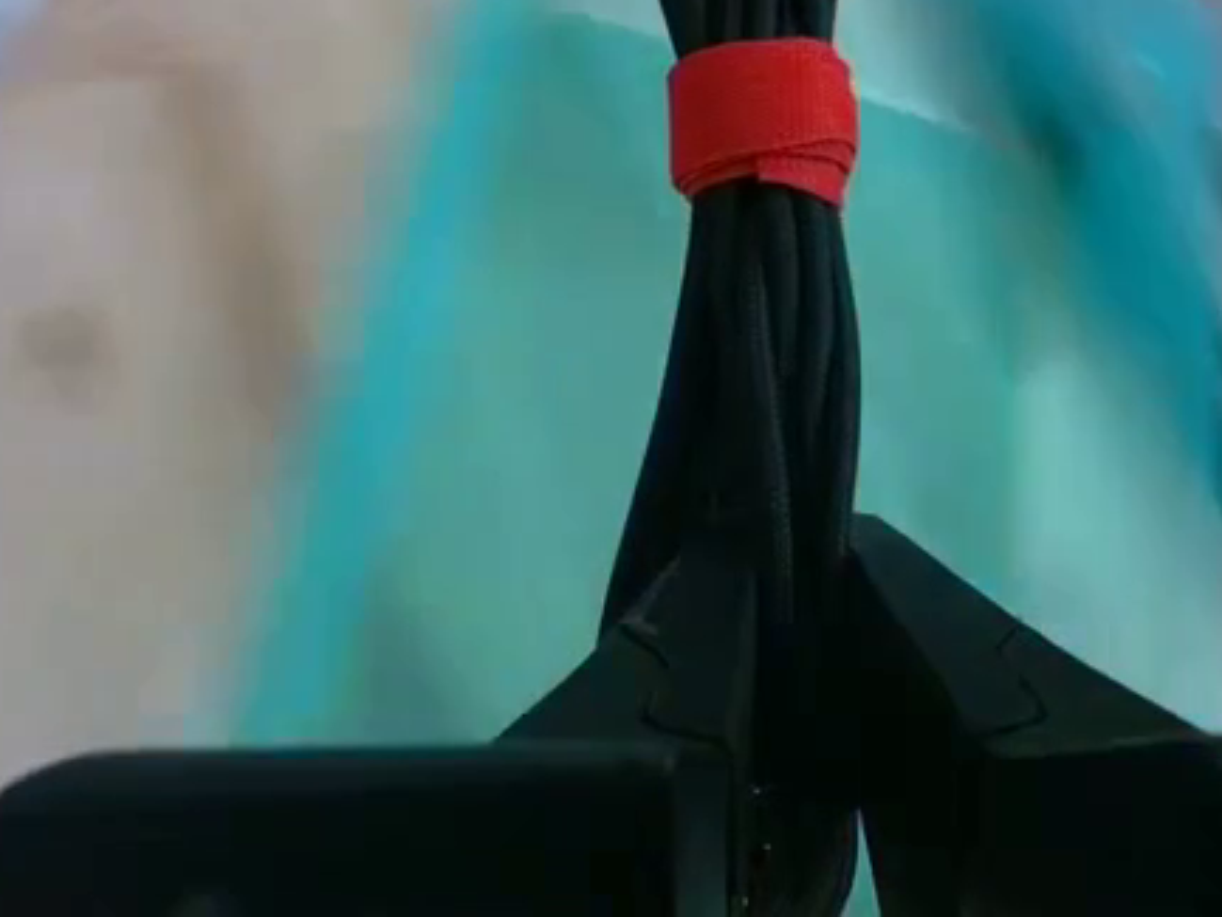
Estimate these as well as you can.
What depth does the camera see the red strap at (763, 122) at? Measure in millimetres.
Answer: Approx. 97 millimetres.
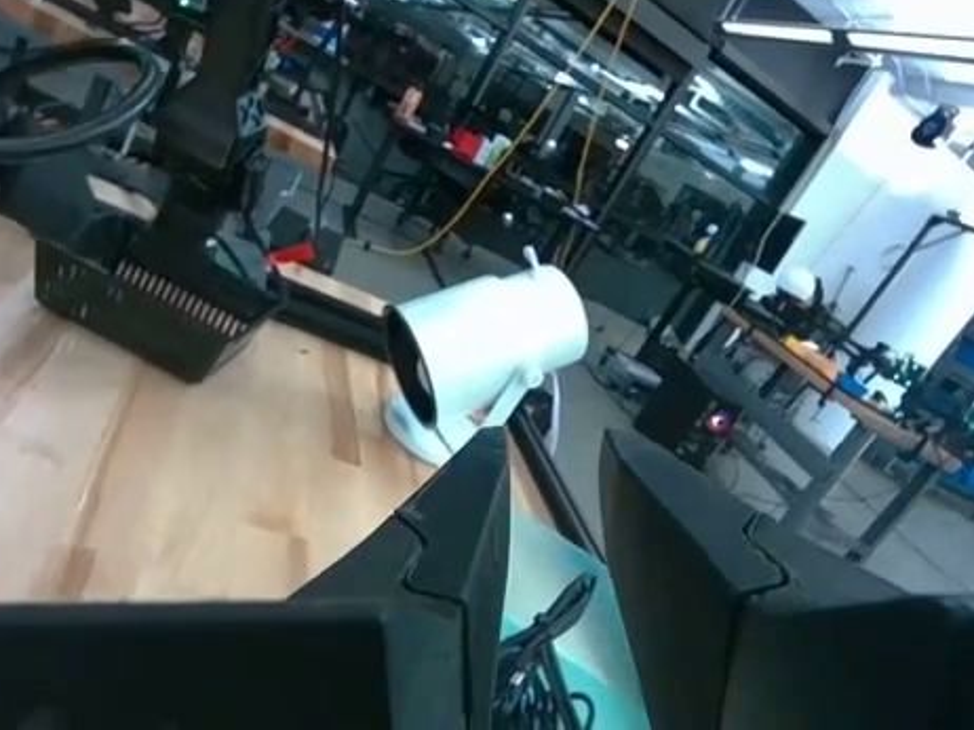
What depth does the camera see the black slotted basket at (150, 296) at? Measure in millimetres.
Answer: Approx. 475 millimetres.
